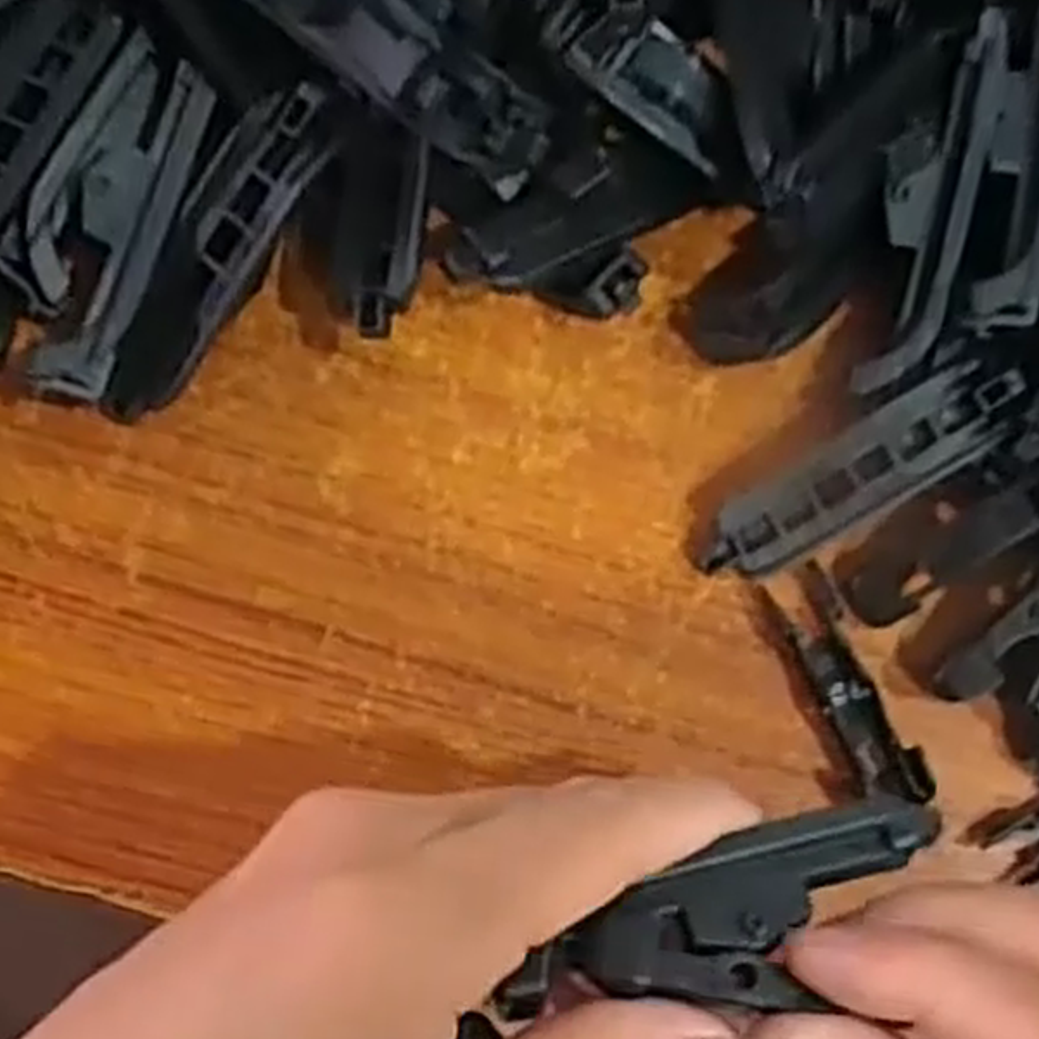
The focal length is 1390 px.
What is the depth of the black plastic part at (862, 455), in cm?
28.5
